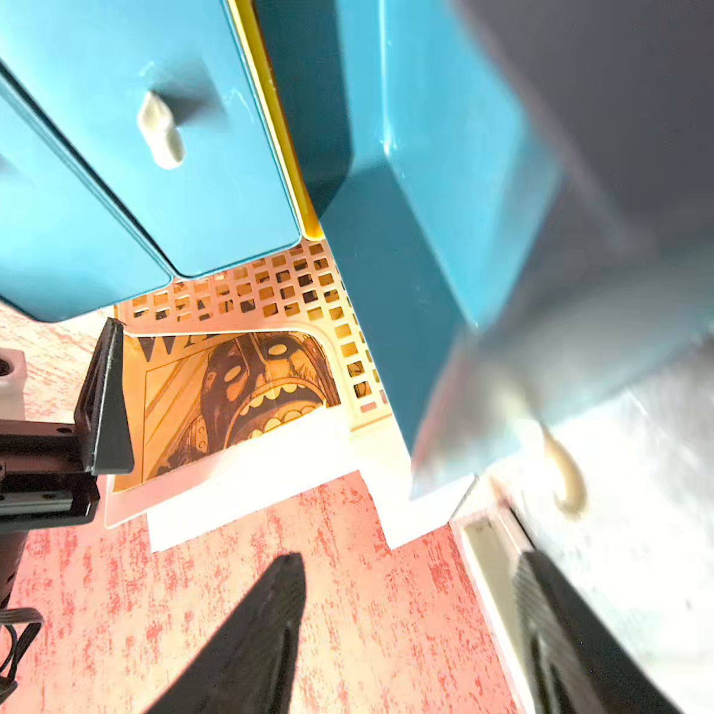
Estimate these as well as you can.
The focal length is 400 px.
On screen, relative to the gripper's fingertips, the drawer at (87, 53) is higher.
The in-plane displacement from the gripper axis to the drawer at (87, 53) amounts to 10 cm to the left and 11 cm up.
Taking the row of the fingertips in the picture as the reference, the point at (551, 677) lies below it.
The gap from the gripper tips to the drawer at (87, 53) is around 18 cm.
